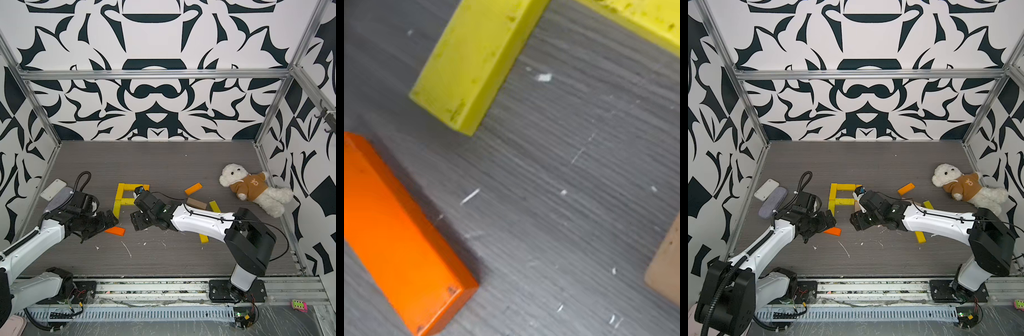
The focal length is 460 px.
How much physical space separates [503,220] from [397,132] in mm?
67

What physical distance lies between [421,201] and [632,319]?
0.105 m

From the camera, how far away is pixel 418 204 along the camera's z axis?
218 mm

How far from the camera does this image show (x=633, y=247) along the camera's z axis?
173 mm

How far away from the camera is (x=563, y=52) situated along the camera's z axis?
197 mm

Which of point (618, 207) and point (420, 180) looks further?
point (420, 180)

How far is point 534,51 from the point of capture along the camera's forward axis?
20.3 centimetres

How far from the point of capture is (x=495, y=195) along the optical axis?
0.202 m

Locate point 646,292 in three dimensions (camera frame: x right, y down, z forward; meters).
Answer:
(0.052, 0.044, 0.169)

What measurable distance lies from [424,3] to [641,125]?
12.1 cm

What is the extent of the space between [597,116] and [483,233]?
67 mm

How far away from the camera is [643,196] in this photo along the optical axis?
0.174 metres

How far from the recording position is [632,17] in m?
0.171

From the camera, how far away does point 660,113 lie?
17.6 centimetres

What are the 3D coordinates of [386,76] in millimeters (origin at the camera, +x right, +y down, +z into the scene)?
(-57, -41, 236)

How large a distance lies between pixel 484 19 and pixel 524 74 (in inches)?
1.04

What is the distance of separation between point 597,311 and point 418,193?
95 mm

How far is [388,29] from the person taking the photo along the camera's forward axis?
0.239 meters

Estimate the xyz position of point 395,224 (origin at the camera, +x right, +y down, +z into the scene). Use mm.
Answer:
(-46, 22, 203)
